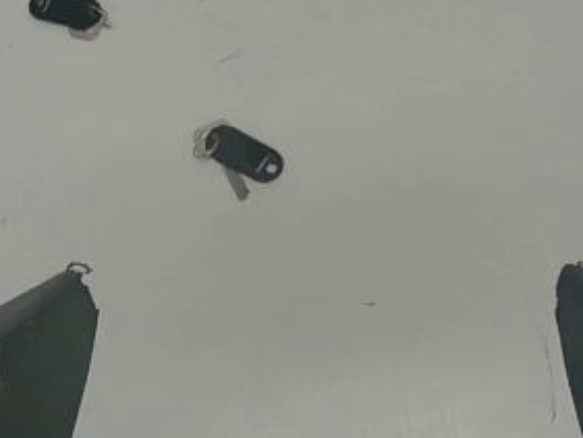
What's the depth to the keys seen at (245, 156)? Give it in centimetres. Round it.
roughly 46 centimetres

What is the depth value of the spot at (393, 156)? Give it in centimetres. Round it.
roughly 46 centimetres

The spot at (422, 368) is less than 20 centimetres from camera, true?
nope

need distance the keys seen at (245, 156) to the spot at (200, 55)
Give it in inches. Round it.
roughly 3 inches

